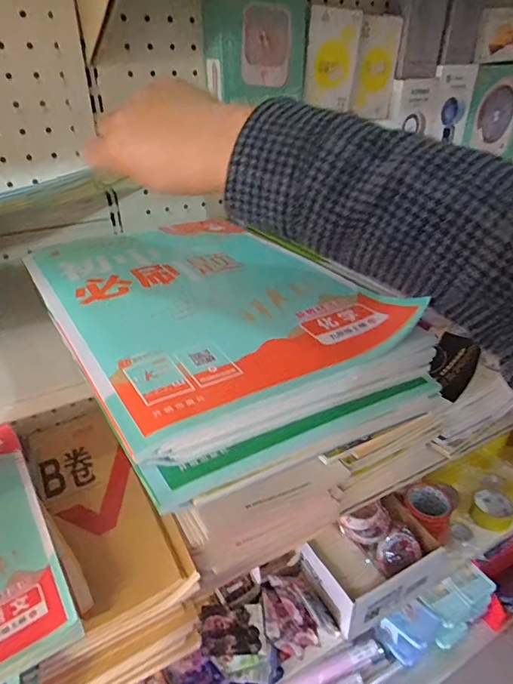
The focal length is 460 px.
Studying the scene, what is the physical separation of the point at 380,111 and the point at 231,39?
24.3 cm

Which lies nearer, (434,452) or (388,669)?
(434,452)

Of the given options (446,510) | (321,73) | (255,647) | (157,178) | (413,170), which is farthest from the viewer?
(446,510)

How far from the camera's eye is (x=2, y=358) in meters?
0.341

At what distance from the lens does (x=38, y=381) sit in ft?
1.033

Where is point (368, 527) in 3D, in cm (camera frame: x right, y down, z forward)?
(20.8, 34.4, 85.2)

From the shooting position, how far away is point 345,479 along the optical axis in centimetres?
58.2

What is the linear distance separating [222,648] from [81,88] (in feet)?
2.618

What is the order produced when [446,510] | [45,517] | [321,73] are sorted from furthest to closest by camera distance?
[446,510] > [321,73] > [45,517]

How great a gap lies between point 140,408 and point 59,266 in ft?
0.682

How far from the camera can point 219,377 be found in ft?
0.838

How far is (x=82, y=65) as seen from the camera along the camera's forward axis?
18.53 inches

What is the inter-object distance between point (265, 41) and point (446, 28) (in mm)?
275

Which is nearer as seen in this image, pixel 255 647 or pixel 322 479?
pixel 322 479

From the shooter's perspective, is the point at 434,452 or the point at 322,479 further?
the point at 434,452

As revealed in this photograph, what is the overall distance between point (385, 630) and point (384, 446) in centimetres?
85.1

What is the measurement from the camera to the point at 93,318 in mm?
310

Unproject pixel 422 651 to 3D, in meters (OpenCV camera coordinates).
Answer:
(0.409, 0.762, 1.129)

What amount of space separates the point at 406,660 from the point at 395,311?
3.896ft

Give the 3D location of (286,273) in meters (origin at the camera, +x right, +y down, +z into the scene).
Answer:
(0.024, -0.056, 0.375)

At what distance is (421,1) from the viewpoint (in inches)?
22.57

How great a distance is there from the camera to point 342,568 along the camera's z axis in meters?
0.819

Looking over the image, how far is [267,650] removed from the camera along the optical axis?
2.399 feet
